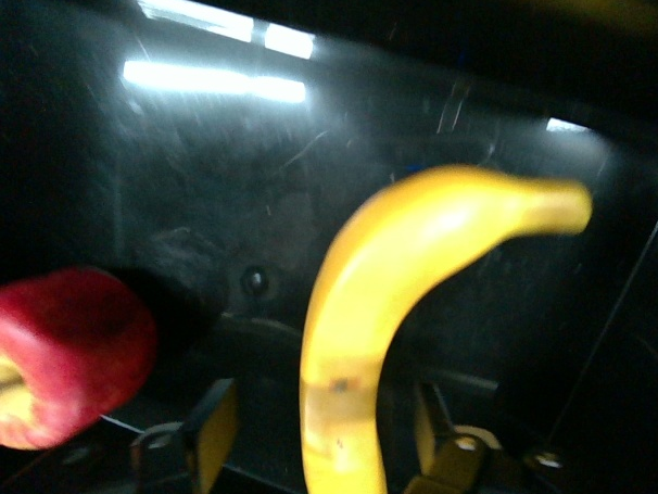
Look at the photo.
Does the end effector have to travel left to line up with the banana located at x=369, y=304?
No

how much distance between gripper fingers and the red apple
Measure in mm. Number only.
98

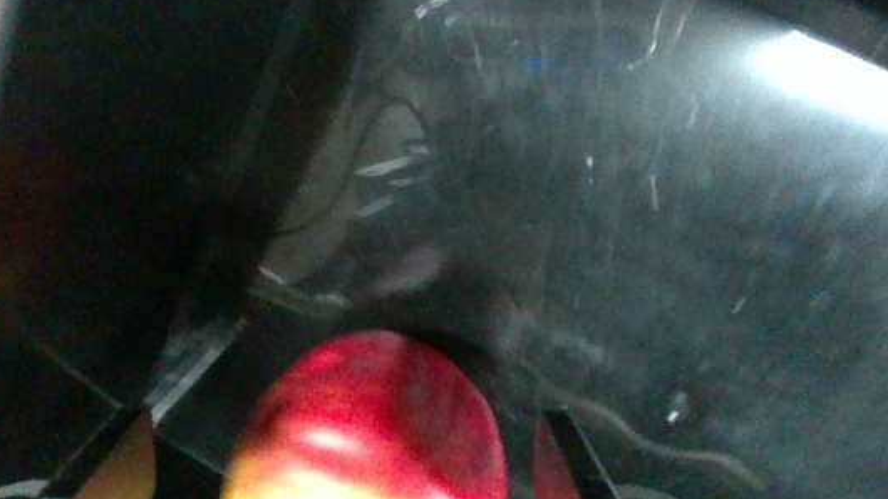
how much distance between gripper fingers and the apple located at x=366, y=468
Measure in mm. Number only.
24

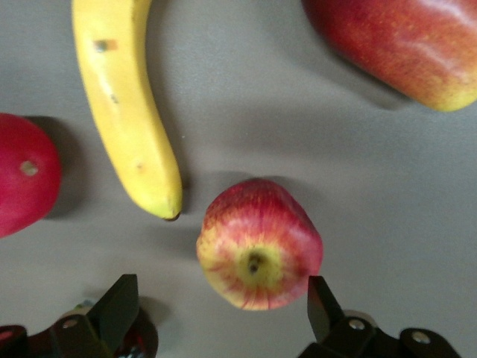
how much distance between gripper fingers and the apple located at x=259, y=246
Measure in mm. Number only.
41

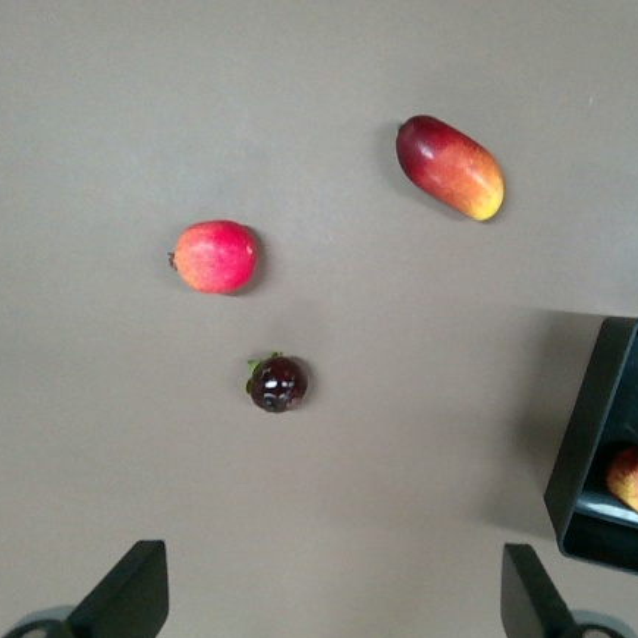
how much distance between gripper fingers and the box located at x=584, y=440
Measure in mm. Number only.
444

